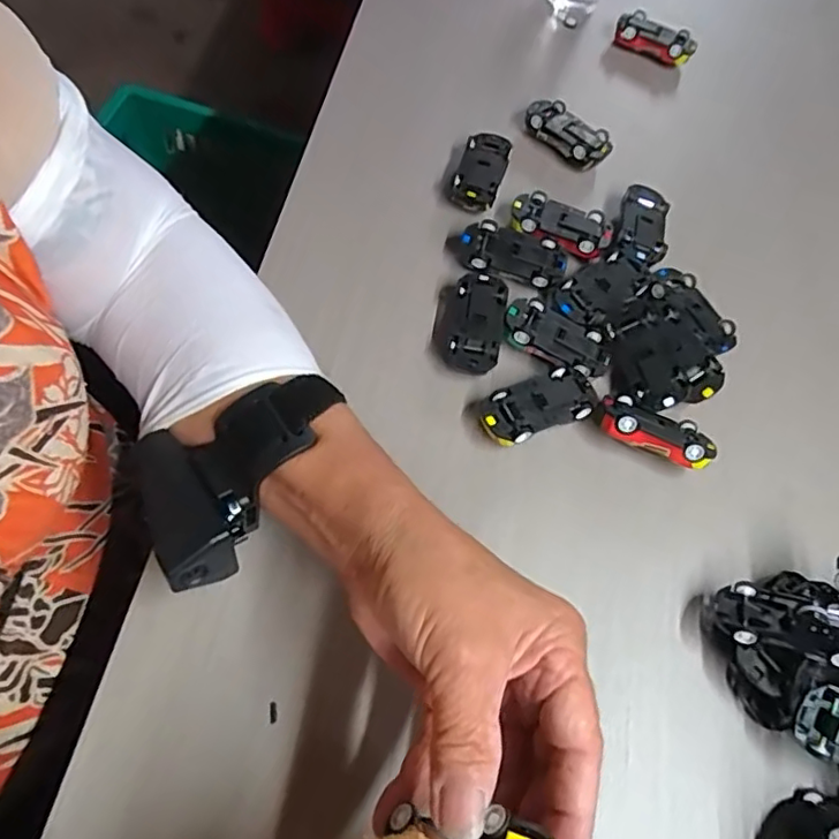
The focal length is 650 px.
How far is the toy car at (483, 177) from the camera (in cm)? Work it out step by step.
Endpoints: (494, 134), (465, 210)
Physical span ≈ 5.4 cm
Span in the image = √((494 − 465)² + (210 − 134)²) = 81 px
Distance from the camera = focal length × physical span / span in the image = 650 × 5.4 / 81 = 43.3 cm
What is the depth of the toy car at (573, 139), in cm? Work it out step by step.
Endpoints: (527, 106), (605, 158)
Physical span ≈ 6.6 cm
Span in the image = √((605 − 527)² + (158 − 106)²) = 94 px
Distance from the camera = focal length × physical span / span in the image = 650 × 6.6 / 94 = 45.6 cm
